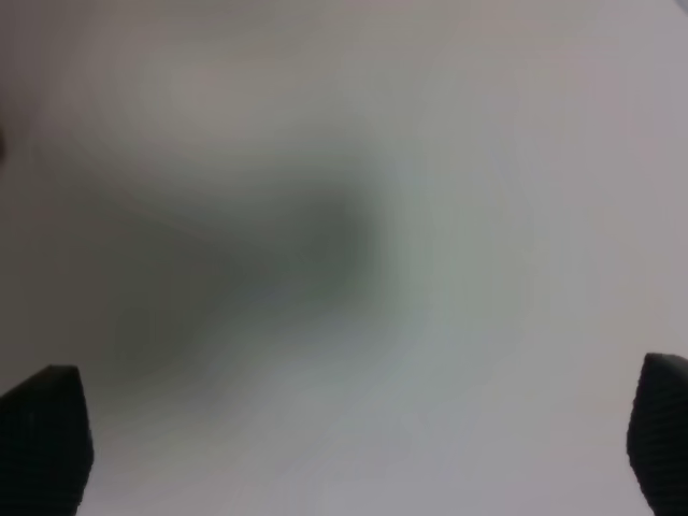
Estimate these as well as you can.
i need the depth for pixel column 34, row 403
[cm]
About 10.2 cm

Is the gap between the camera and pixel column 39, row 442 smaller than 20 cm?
Yes

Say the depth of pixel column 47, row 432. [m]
About 0.104 m

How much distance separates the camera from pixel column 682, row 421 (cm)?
About 10.6 cm

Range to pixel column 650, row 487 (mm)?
About 116 mm

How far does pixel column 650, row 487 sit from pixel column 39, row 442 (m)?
About 0.103 m

